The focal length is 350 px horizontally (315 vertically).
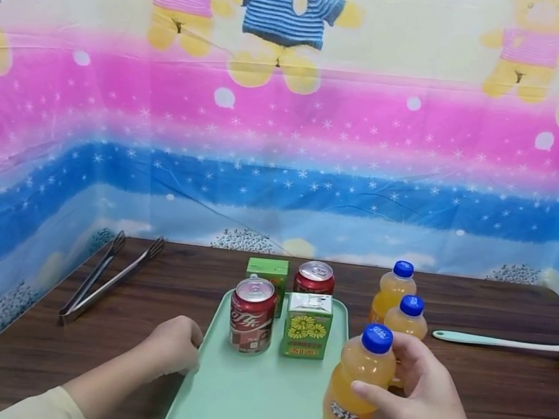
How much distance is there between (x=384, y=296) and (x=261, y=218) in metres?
0.334

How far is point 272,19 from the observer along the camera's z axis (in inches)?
23.96

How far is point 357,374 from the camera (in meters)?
0.342

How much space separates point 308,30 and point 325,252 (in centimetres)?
50.1

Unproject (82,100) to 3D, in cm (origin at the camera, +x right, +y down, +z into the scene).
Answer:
(-36.0, -22.6, 68.6)

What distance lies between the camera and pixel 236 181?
2.417 feet

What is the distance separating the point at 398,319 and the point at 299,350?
165 mm

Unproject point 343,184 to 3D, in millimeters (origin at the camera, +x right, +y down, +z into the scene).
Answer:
(137, -58, 725)

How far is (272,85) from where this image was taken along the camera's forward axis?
2.132ft

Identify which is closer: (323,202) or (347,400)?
(347,400)

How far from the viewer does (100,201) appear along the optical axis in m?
0.797

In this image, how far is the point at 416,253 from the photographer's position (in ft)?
2.505

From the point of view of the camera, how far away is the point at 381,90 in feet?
2.120

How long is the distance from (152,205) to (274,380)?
47.0 centimetres

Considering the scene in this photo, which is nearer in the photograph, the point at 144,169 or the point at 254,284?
the point at 254,284

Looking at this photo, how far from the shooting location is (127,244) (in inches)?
30.38

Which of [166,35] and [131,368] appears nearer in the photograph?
[131,368]

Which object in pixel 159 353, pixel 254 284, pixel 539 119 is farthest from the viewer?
pixel 539 119

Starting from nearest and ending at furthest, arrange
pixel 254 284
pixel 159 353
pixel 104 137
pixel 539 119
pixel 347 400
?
1. pixel 347 400
2. pixel 159 353
3. pixel 254 284
4. pixel 539 119
5. pixel 104 137

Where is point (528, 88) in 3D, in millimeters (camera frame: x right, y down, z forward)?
(477, -259, 600)

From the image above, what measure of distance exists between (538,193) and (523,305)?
0.264 metres

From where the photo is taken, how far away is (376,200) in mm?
730

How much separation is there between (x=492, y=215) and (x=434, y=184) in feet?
0.482
